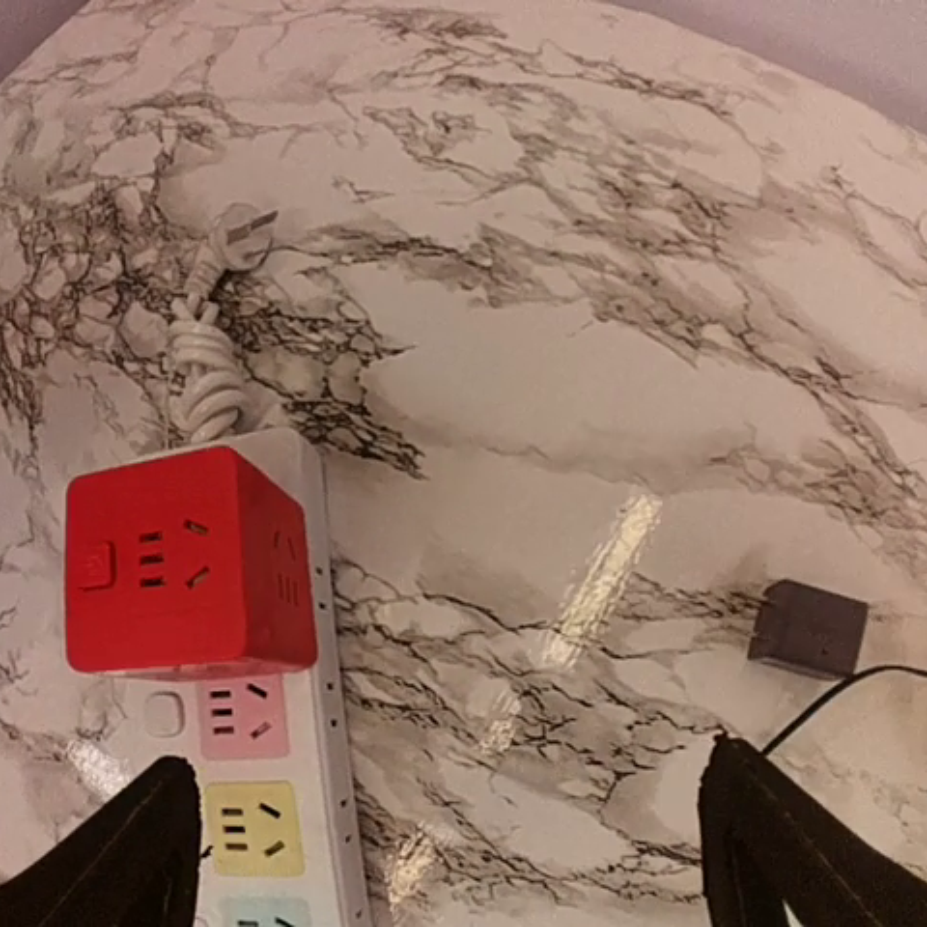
Hand placement for shoving the red plug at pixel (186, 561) away from the gripper: left or right side of it, from the camera's view?
A. left
B. right
Answer: B
After a quarter turn clockwise of the image, which of the red plug or the white power strip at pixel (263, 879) lies closer to the right edge?
A. the red plug
B. the white power strip
Answer: A
